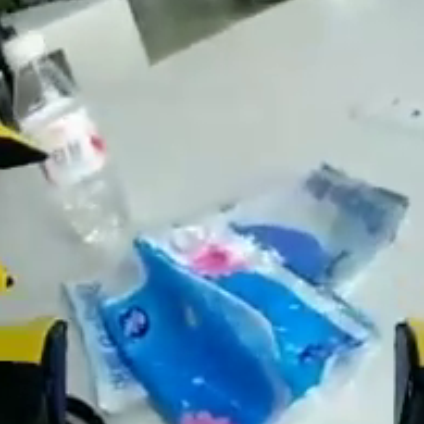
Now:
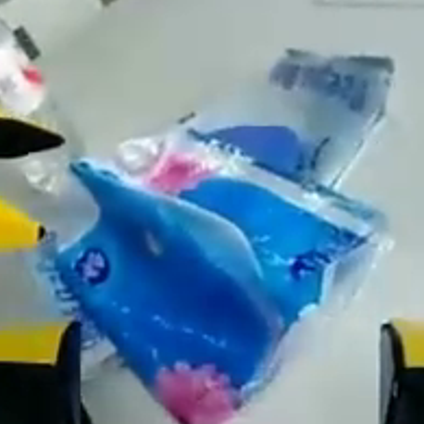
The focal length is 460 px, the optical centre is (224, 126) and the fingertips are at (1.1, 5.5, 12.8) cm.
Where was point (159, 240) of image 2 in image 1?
[197, 315]
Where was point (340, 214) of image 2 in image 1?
[346, 319]
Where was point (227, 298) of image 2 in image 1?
[246, 369]
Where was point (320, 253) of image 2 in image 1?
[325, 347]
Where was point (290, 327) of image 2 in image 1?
[296, 401]
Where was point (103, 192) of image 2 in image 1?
[153, 265]
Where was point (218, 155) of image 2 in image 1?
[253, 250]
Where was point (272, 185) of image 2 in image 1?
[295, 286]
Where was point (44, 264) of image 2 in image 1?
[90, 313]
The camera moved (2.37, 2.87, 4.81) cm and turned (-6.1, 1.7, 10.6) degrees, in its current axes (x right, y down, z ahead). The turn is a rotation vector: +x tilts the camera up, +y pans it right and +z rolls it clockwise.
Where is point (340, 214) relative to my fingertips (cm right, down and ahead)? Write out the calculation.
Match in image 1: (346, 319)
Lens distortion: too large to triangulate
Depth ≈ 17.9 cm
Right of the camera ≈ 4.6 cm
Down from the camera ≈ 3.6 cm
Offset = (right, down, depth) - fingertips = (4.6, 3.6, 17.9) - (1.1, 5.5, 12.8) = (3.5, -1.9, 5.1) cm
If I closed now, would that point be between the fingertips? no
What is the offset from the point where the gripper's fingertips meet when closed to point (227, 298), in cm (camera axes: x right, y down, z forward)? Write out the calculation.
Match in image 1: (246, 369)
Lens distortion: too large to triangulate
Depth ≈ 15.4 cm
Right of the camera ≈ 0.1 cm
Down from the camera ≈ 6.1 cm
Offset = (right, down, depth) - fingertips = (0.1, 6.1, 15.4) - (1.1, 5.5, 12.8) = (-1.0, 0.6, 2.6) cm
If I closed now, would that point be between the fingertips? no
